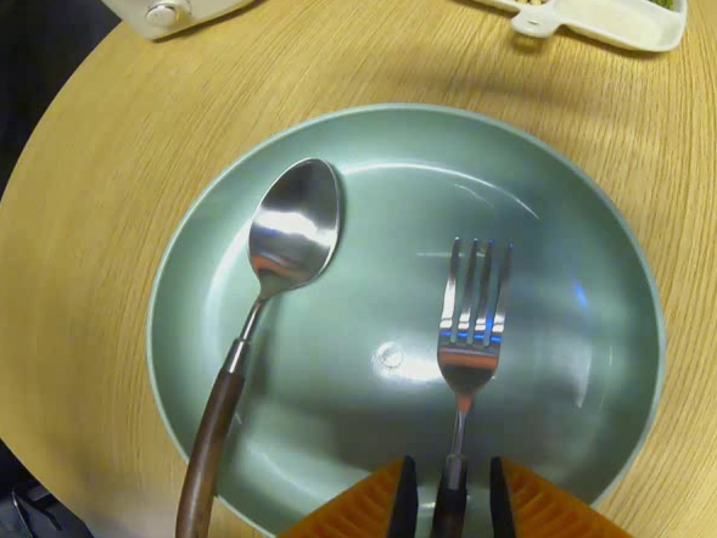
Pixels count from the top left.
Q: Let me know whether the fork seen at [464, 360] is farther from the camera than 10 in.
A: No
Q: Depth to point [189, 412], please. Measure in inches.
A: 6.4 in
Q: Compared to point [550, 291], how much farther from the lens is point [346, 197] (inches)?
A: 1.2 in
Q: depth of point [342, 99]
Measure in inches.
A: 7.9 in
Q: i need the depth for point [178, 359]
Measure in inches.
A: 6.6 in
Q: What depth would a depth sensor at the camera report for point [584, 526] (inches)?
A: 2.8 in
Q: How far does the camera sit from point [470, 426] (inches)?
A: 5.8 in
